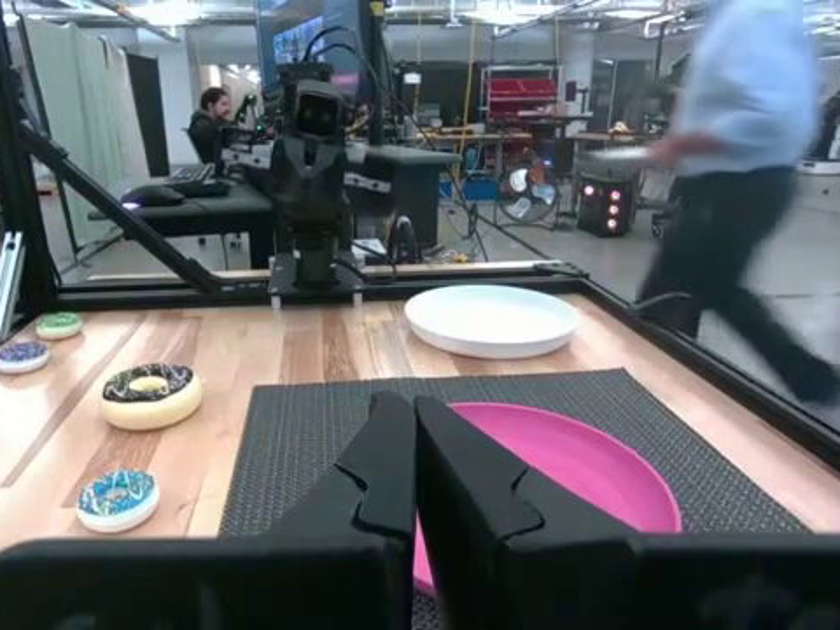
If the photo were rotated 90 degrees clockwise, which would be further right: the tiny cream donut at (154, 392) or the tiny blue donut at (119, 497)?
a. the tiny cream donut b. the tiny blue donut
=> a
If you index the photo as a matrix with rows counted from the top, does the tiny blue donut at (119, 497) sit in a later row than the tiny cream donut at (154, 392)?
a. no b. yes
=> b
